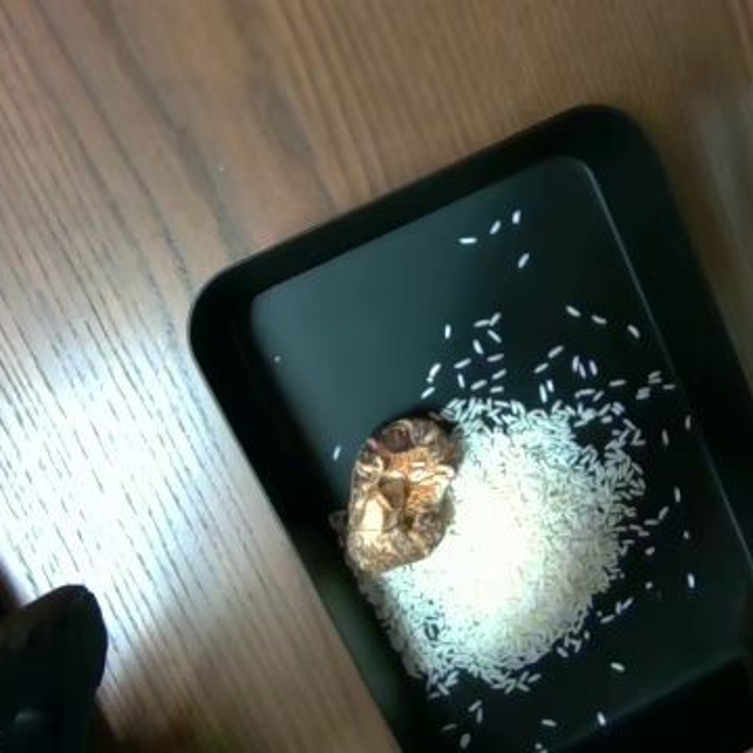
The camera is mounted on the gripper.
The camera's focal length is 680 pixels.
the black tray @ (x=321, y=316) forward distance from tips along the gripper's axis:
196 millimeters
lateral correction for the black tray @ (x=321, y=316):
Left
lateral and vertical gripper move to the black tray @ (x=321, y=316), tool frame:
43 millimeters left and 30 millimeters down
